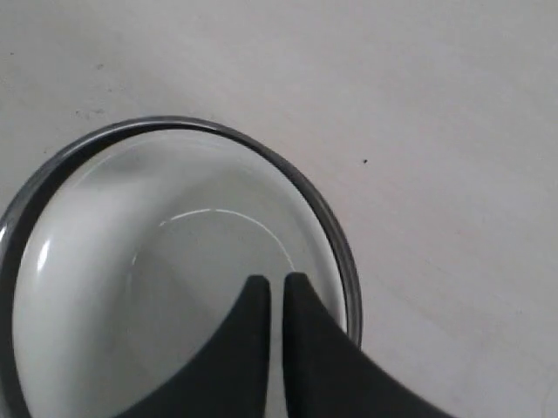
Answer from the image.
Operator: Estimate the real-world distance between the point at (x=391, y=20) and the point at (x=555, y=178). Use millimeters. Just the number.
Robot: 113
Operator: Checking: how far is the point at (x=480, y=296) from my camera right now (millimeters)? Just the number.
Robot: 202
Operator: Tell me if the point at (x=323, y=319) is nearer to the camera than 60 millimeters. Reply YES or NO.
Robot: NO
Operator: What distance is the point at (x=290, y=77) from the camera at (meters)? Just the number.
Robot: 0.237
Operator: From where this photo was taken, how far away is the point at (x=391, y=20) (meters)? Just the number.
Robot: 0.230
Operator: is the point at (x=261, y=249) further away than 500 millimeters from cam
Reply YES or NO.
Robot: NO
